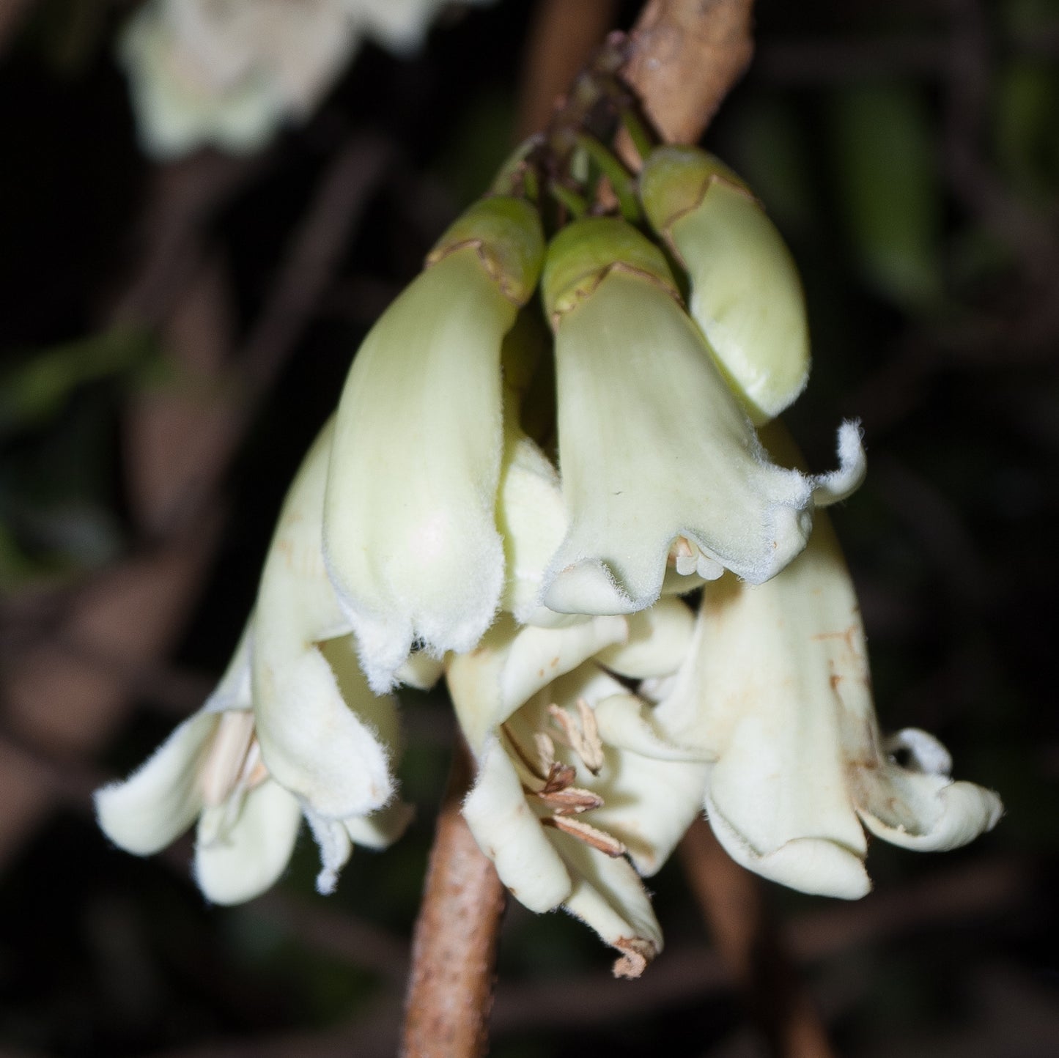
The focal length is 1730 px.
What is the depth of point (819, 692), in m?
0.206
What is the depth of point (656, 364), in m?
0.185
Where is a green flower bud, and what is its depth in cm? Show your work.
Position in the image: (733, 275)
Edge pixels: (673, 146), (790, 402)
Apparent size = sqrt((790 - 673)^2 + (402 - 146)^2) = 281 px
Real size: about 3.1 cm
Distance = focal length * real size / apparent size = 1730 * 3.1 / 281 = 19.1 cm
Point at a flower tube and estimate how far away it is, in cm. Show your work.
Position in the image: (430, 448)
Edge pixels: (379, 689), (481, 202)
Apparent size = sqrt((481 - 379)^2 + (689 - 202)^2) = 498 px
Real size: about 5.3 cm
Distance = focal length * real size / apparent size = 1730 * 5.3 / 498 = 18.4 cm
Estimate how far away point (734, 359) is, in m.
0.192
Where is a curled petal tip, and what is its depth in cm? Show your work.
Position in the image: (797, 861)
Edge pixels: (715, 834), (870, 884)
Apparent size = sqrt((870 - 715)^2 + (884 - 834)^2) = 163 px
Real size: about 1.8 cm
Distance = focal length * real size / apparent size = 1730 * 1.8 / 163 = 19.1 cm
